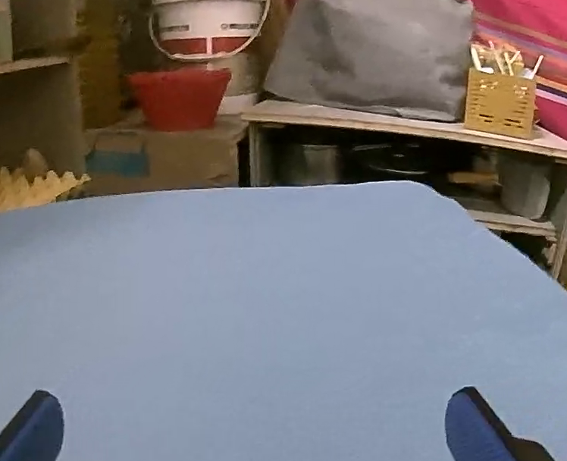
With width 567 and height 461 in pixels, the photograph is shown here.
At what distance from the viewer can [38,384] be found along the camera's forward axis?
0.290 metres

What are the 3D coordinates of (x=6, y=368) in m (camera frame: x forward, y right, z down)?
(0.302, -0.212, 0.104)

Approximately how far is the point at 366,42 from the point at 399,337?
31.19 inches

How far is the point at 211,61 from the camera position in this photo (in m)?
1.098

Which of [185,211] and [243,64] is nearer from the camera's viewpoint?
[185,211]

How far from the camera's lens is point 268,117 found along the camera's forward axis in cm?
95.6

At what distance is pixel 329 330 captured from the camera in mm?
369

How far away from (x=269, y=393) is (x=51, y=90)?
2.813 ft

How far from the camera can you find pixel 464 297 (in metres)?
0.414

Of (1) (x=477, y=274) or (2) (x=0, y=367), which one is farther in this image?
(1) (x=477, y=274)

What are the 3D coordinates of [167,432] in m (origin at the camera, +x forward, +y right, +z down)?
(0.263, -0.071, 0.125)

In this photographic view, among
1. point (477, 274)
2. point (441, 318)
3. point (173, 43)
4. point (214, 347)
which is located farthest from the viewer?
point (173, 43)

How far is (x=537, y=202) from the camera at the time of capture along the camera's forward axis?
97.2 cm

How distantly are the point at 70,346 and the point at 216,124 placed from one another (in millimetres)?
765

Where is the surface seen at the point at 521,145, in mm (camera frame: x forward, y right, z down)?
(869, 495, -180)

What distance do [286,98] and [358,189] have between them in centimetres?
55.1

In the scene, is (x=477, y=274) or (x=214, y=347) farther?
(x=477, y=274)

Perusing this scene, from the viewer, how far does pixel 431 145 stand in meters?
1.091

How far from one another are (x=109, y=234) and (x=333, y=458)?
1.271 feet

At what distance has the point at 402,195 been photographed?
68.1cm

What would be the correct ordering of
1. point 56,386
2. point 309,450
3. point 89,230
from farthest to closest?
point 89,230
point 56,386
point 309,450

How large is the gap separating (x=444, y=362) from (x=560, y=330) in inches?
5.18

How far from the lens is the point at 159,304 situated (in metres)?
0.396
